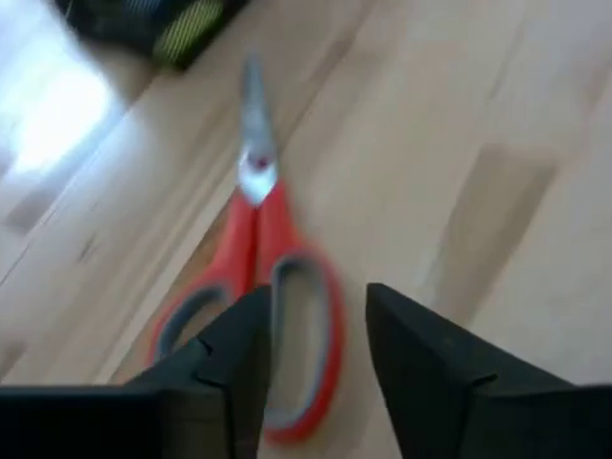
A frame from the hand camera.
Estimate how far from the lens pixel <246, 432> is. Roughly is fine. The camera depth at pixel <246, 432> is 70 mm.
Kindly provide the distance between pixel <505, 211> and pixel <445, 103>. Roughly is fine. The vector from pixel <505, 211> to pixel <445, 103> has a length of 63 mm.
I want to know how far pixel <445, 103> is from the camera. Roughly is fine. Pixel <445, 103> sits 205 mm from the camera.
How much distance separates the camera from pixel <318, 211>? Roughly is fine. From the lens, pixel <318, 211> is about 187 mm away.
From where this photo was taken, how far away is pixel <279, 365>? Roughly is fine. From the lens, pixel <279, 365> is about 158 mm away.
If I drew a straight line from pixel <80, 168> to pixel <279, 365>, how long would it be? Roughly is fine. Pixel <279, 365> lies at a distance from pixel <80, 168> of about 154 mm.
